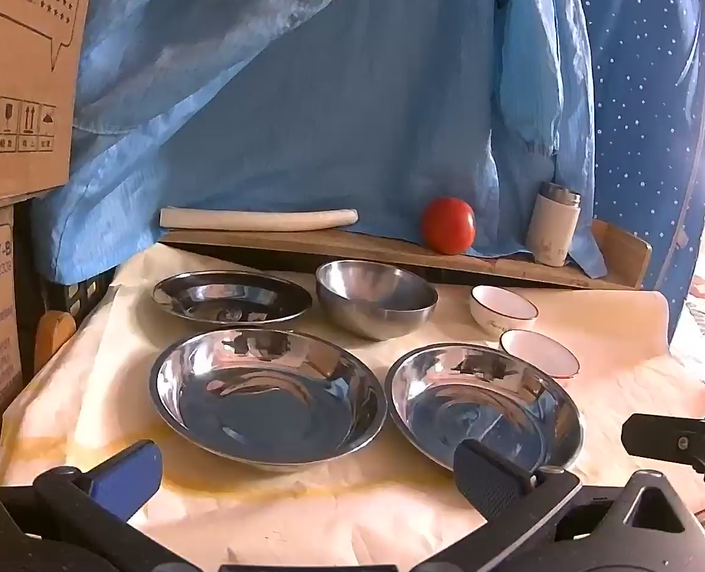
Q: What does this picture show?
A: Shiny metal dishes and two small white bowls sit on a paper-like covered surface in front of a wooden shelf and blue curtains, with black gripper parts in the foreground.
Q: Camera-to-point at (568, 521) range? A rough figure will do.
A: Looks like 8 cm.
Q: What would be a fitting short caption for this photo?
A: Metal bowls before a robot gripper
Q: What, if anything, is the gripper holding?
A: Nothing
